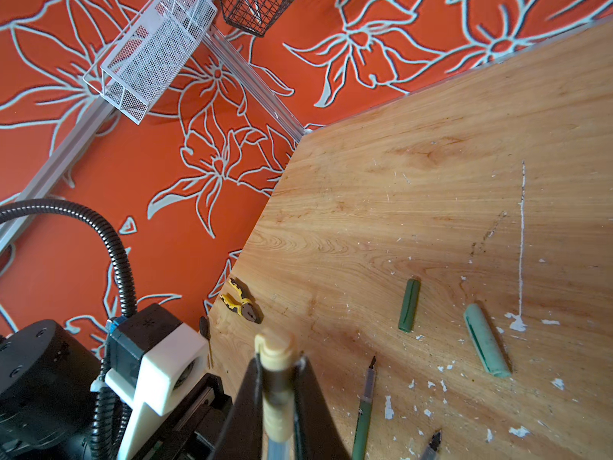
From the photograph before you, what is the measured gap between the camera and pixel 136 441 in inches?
5.74

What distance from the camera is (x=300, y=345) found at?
395 millimetres

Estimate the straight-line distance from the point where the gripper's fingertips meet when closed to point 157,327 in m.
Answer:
0.088

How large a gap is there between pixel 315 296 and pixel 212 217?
39.1 centimetres

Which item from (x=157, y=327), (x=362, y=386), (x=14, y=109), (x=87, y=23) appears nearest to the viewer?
(x=157, y=327)

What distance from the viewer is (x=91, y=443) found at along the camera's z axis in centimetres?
14.1

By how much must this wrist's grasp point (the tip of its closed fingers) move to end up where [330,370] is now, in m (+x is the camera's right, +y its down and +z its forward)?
(0.040, 0.121, 0.248)

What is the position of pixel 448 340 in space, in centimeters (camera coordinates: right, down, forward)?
(14.0, 10.2, 27.7)

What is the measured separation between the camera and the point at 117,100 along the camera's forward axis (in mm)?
484

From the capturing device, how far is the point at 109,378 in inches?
5.48

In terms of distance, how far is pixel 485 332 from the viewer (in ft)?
0.827

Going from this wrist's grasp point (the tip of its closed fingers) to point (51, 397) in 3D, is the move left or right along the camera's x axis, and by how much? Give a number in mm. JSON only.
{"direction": "left", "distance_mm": 154}

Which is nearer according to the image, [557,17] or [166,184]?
[557,17]

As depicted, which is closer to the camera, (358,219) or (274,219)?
(358,219)

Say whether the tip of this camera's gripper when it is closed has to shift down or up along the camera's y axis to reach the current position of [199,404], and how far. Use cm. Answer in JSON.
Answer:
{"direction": "down", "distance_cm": 7.6}

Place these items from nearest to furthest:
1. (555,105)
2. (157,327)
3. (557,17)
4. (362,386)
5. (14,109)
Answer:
1. (157,327)
2. (362,386)
3. (555,105)
4. (557,17)
5. (14,109)

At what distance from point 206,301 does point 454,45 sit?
2.419 ft

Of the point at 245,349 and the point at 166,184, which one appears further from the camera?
the point at 166,184

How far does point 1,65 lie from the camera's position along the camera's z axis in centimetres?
40.5

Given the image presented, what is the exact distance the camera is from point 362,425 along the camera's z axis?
0.914 feet

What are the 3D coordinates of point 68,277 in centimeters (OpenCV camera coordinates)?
(-49.9, 9.3, 48.9)

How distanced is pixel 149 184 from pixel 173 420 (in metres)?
0.542

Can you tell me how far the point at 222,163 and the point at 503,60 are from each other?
0.598 m

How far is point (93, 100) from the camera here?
1.623ft

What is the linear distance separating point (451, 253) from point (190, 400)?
11.82 inches

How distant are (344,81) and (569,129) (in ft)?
1.386

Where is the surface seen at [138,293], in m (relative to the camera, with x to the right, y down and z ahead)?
(-0.398, 0.140, 0.573)
